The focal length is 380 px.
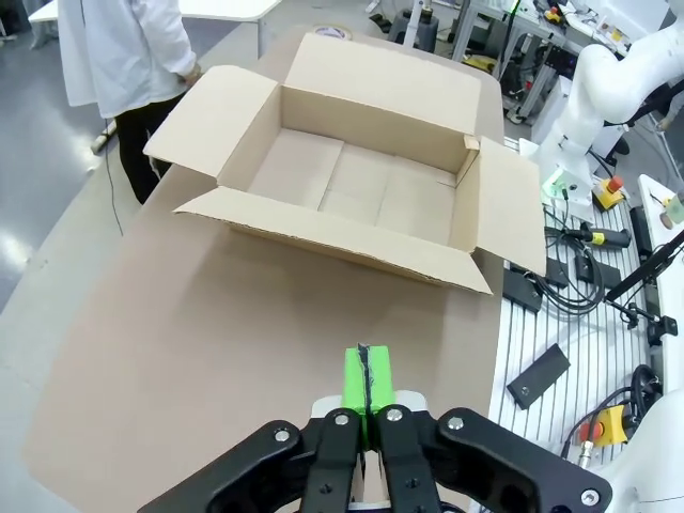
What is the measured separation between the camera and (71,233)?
1403mm

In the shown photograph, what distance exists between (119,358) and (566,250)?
93.0 cm

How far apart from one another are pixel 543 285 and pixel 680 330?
41.4 cm

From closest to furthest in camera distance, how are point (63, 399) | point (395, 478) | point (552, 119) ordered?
point (395, 478) → point (63, 399) → point (552, 119)

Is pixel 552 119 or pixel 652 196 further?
pixel 552 119

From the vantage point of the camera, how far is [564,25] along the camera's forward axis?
65.44 inches

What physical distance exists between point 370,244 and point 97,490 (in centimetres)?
47.3

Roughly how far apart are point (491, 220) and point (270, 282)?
32.4cm

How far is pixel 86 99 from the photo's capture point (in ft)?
2.814

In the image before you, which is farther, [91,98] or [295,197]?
[91,98]

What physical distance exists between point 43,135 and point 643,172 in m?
4.059

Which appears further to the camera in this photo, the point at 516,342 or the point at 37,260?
the point at 37,260

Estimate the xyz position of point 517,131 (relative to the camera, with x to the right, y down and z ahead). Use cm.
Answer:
(105.4, -88.3, 212.8)

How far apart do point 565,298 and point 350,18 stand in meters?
3.011

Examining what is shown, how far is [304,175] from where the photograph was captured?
25.17 inches

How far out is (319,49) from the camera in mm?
582

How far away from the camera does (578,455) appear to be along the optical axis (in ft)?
1.913

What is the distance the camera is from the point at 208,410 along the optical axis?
44.3 centimetres

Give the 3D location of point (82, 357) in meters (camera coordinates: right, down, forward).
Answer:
(-0.366, 0.115, 0.437)

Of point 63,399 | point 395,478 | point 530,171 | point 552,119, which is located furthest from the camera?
point 552,119

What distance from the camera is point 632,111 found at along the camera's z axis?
0.580 m

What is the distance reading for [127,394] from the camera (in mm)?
430

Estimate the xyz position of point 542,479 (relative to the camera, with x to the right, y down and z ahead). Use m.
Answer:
(0.045, 0.047, 0.072)
